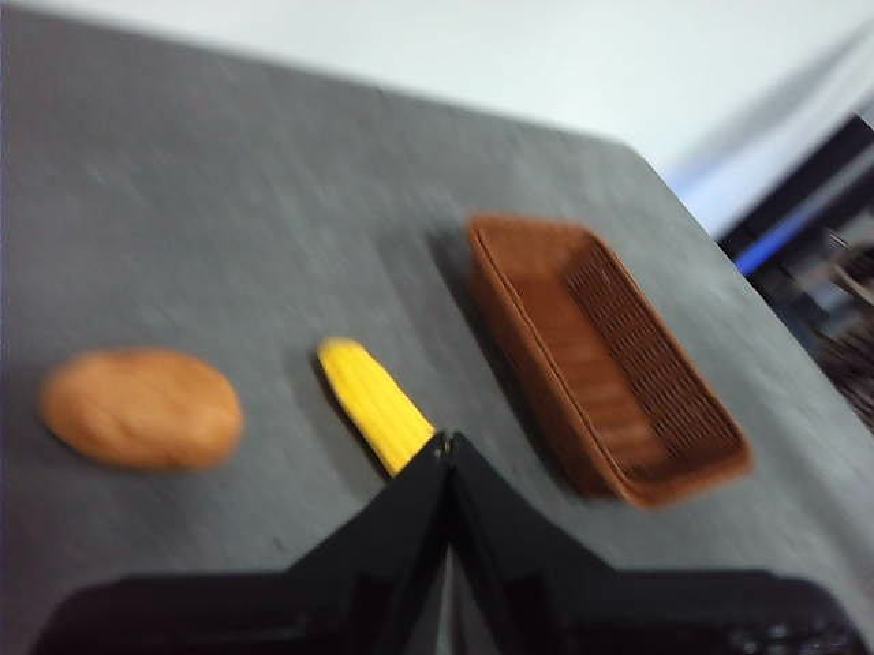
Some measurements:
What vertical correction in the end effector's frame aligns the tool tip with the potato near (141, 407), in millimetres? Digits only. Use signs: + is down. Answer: 71
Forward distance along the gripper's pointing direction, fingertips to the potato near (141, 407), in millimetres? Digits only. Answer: 157
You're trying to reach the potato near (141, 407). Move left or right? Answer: left
